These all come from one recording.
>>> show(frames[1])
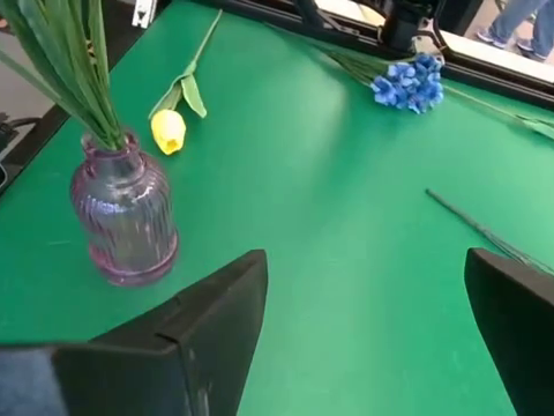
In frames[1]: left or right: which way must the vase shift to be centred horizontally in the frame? Right.
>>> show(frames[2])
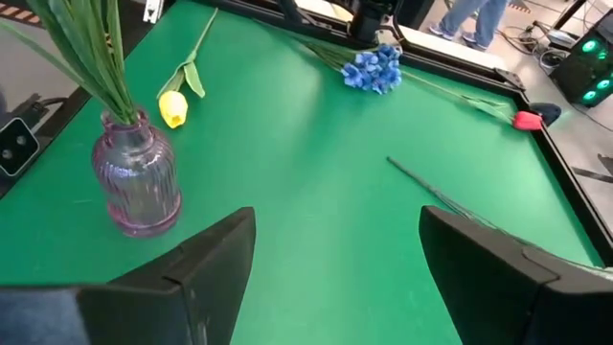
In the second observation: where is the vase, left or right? Left.
